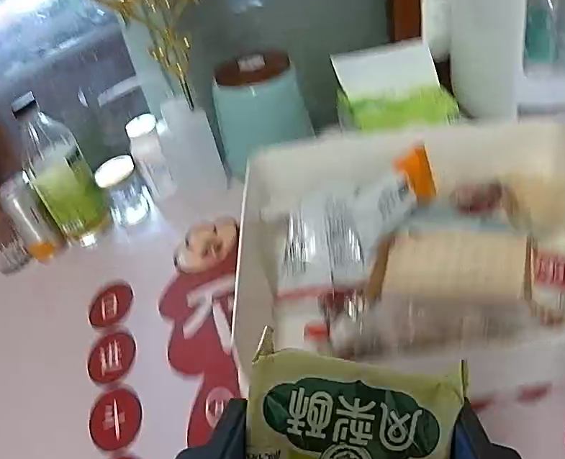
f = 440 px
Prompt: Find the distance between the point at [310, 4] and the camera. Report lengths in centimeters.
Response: Close to 52.7 centimeters.

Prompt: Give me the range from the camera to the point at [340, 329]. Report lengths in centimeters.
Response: Its depth is about 33.0 centimeters.

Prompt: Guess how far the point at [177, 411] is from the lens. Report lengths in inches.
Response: Somewhere near 12.9 inches.

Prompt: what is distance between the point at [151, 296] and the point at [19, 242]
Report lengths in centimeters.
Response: 23.2 centimeters or so.

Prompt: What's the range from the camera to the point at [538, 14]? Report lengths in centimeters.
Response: Roughly 38.8 centimeters from the viewpoint.

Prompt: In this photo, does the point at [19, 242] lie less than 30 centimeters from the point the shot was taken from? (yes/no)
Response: No.

